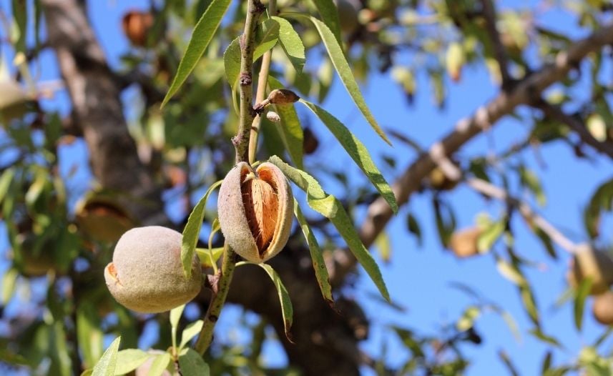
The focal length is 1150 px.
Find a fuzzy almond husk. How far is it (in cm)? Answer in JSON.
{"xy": [255, 211], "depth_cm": 47.5}
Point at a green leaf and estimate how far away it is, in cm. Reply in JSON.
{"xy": [336, 219], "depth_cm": 48.5}
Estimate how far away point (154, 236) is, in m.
0.514
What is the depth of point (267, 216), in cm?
47.7
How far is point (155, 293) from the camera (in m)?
0.506
